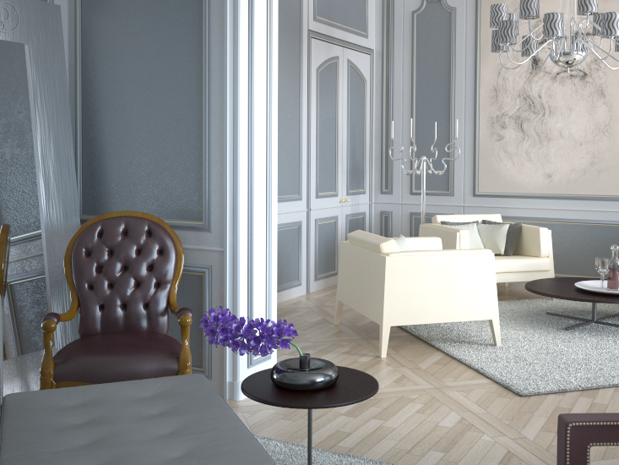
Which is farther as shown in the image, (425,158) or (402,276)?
(425,158)

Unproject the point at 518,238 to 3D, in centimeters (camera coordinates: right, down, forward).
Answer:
(164, 5, 586)

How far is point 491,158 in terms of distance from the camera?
20.9 ft

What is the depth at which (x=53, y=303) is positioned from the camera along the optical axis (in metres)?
3.46

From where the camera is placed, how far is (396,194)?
6.83m

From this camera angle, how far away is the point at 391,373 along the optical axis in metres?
3.78

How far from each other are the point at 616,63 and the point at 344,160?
234cm

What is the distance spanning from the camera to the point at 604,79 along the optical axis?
5.86 meters

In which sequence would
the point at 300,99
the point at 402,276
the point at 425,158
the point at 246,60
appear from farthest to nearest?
the point at 425,158 > the point at 300,99 > the point at 402,276 > the point at 246,60

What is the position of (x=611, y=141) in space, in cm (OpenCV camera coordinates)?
(242, -72, 587)

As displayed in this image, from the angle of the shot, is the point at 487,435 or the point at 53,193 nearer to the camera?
the point at 487,435

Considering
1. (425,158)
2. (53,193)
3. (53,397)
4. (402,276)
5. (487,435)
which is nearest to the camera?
(53,397)

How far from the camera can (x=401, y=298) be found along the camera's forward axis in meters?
4.08

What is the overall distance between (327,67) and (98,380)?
382 centimetres

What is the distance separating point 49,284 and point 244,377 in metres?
0.97

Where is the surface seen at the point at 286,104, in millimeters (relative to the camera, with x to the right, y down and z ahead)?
(-170, -952, 5533)

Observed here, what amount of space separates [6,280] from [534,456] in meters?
2.25

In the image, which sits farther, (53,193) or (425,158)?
(425,158)

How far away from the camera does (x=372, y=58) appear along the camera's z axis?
678 cm

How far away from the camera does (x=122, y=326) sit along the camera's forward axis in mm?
3242

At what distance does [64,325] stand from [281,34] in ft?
9.27

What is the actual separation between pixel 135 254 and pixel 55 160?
2.12 feet

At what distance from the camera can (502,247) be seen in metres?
5.73
